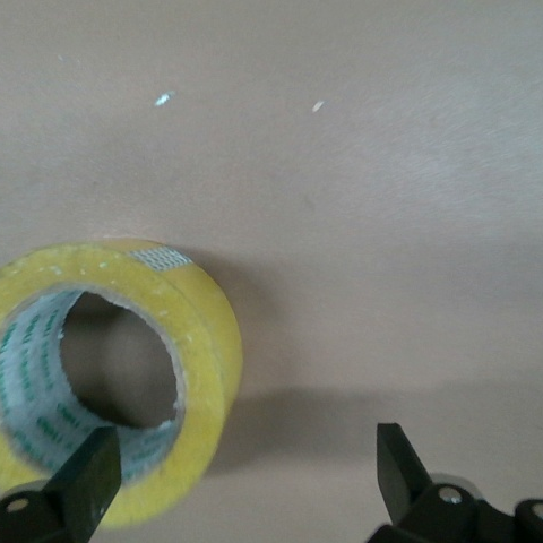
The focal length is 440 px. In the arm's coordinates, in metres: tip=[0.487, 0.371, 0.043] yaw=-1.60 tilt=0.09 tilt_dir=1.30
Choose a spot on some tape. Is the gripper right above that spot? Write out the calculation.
Tape: at (19, 417)
Going straight down, the gripper lands at: (259, 399)
Error right in the image ≈ -0.089 m
Error up in the image ≈ 0.004 m
Image right, in the arm's axes = (cos(yaw), sin(yaw)) = (cos(-1.60), sin(-1.60)) = (-0.029, -1.000)
Image up, in the arm's axes = (-sin(yaw), cos(yaw)) = (1.000, -0.029)
Move = error right × image right + error up × image up = -0.089 × (-0.029, -1.000) + 0.004 × (1.000, -0.029) = (0.007, 0.089) m
Target = tip + move = (0.487, 0.371) + (0.007, 0.089) = (0.494, 0.460) m
Distance to move = √(0.007² + 0.089²) = 0.089 m
Lined up (within 0.02 m)? 0.089 ≥ 0.02, so no
